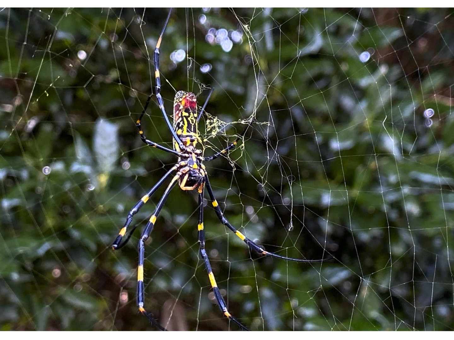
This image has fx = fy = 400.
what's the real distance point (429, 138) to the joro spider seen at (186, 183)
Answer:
0.070m
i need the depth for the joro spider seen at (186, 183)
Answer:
0.102m
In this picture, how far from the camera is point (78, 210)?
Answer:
0.116m
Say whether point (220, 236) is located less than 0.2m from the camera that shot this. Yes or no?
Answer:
yes
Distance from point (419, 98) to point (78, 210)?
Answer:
0.102m
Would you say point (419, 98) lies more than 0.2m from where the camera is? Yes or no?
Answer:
no
